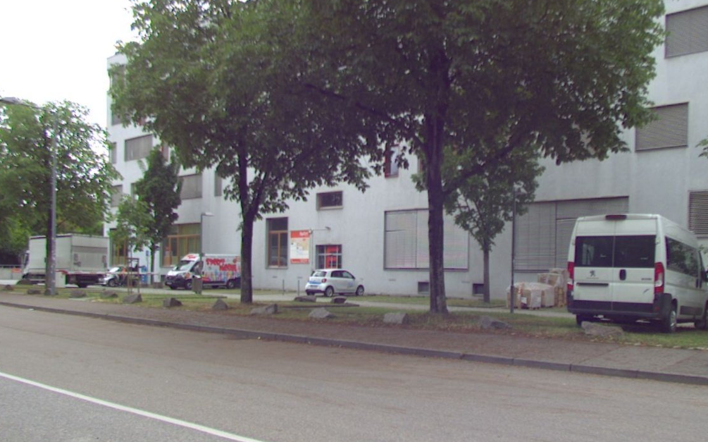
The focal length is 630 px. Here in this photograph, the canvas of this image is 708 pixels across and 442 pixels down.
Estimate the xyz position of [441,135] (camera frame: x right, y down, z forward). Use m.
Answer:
(2.25, -2.09, 16.20)

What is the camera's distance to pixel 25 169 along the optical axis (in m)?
31.8

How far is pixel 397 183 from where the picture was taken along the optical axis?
37274mm

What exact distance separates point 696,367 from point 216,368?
7.48 m

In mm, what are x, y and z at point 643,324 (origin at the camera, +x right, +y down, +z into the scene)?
(6297, 2171, 13449)

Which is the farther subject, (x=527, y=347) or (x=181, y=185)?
(x=181, y=185)

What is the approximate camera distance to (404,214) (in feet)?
121

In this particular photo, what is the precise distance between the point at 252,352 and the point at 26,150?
2432 cm

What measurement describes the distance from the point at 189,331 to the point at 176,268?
93.5 feet

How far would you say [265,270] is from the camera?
146 feet

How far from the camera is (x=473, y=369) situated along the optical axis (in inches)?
396

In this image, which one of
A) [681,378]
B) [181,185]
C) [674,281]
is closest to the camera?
[681,378]

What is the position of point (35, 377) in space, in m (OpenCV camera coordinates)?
(-4.77, 2.29, 9.41)

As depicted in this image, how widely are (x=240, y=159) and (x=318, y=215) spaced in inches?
780

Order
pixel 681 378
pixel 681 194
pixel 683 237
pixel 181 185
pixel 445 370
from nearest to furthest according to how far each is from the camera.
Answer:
pixel 681 378
pixel 445 370
pixel 683 237
pixel 681 194
pixel 181 185

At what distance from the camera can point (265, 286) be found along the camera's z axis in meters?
44.2

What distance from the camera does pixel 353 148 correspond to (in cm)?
1894

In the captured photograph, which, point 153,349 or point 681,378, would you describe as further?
point 153,349

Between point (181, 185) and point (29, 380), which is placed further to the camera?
point (181, 185)

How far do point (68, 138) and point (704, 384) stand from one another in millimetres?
31083

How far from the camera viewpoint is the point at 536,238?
103 feet

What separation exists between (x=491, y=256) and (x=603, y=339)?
68.4 ft

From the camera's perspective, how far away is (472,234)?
110ft
